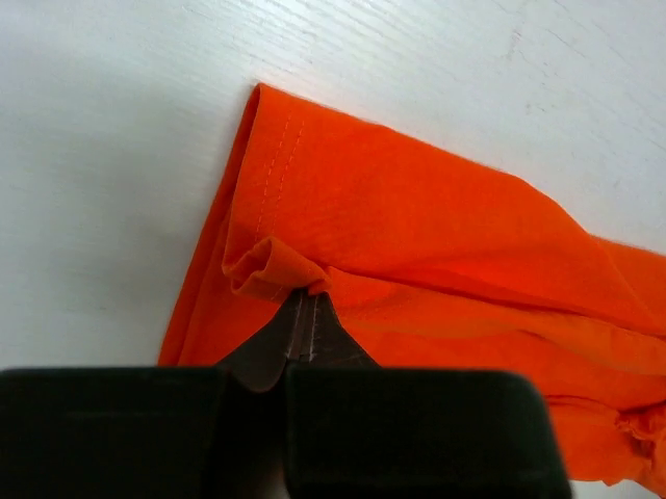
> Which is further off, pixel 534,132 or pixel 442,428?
Pixel 534,132 is farther.
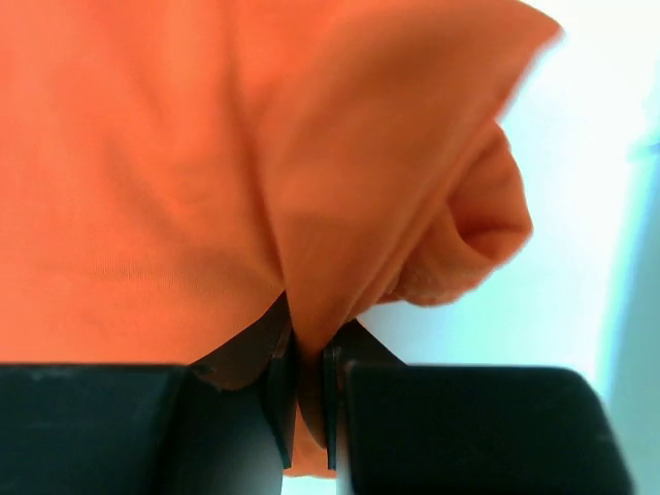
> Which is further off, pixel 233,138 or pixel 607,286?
Pixel 607,286 is farther.
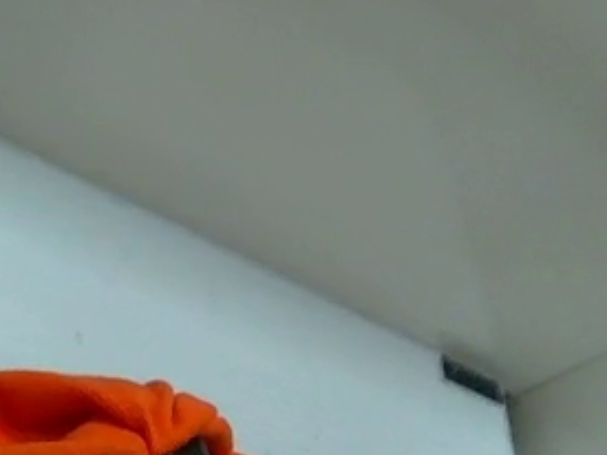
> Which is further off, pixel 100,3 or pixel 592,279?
Pixel 592,279 is farther.
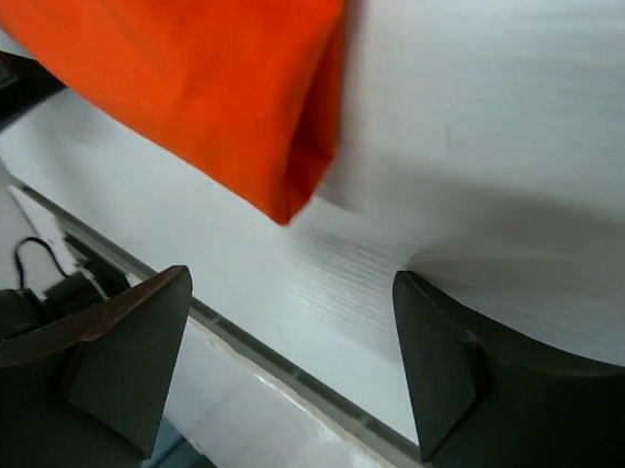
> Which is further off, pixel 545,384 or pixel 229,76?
Pixel 229,76 is farther.
